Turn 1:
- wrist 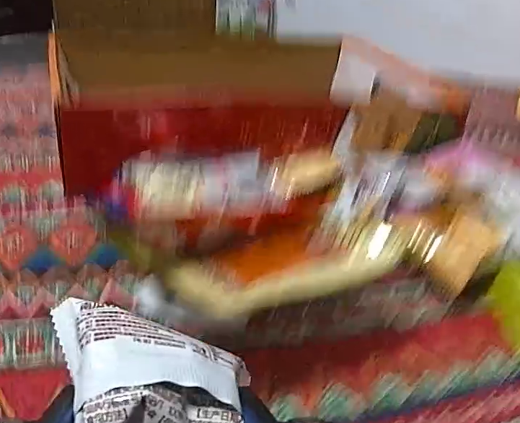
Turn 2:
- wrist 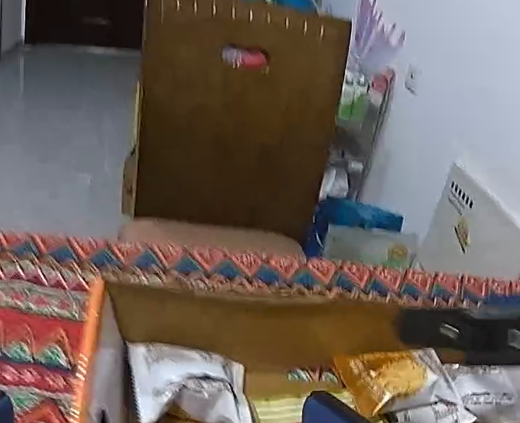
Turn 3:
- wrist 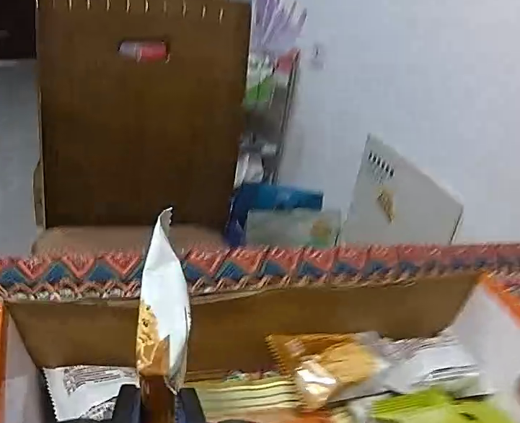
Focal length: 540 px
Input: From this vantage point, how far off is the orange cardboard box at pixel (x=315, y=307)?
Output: approx. 32.5 centimetres
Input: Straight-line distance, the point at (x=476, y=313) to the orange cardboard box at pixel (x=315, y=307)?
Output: approx. 13.5 centimetres
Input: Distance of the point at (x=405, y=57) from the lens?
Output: approx. 131.9 centimetres
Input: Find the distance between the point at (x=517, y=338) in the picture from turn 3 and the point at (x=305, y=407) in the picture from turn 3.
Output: approx. 16.4 centimetres
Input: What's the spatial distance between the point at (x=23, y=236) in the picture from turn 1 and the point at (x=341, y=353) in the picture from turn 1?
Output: approx. 19.3 centimetres
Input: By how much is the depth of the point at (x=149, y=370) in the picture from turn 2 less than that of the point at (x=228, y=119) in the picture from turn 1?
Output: 4.9 centimetres
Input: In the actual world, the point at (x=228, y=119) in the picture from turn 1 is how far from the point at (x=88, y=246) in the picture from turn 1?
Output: approx. 12.7 centimetres
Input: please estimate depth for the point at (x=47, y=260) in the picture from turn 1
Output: approx. 28.1 centimetres
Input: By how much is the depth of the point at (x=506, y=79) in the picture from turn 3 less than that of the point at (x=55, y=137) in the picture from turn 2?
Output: 152.2 centimetres
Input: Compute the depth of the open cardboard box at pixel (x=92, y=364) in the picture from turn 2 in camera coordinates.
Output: approx. 24.6 centimetres
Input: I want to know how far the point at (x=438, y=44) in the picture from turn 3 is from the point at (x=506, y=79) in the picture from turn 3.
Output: approx. 24.4 centimetres
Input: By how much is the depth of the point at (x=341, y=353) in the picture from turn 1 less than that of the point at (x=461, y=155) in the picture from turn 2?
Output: 118.4 centimetres
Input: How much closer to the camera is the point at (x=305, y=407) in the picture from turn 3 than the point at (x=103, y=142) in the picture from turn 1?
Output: 5.1 centimetres
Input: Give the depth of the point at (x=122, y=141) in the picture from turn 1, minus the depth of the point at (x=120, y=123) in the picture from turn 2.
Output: -249.7 centimetres
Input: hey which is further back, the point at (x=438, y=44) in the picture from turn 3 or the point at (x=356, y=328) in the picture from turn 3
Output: the point at (x=438, y=44) in the picture from turn 3
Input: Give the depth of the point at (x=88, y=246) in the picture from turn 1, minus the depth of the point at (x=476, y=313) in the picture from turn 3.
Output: -7.1 centimetres
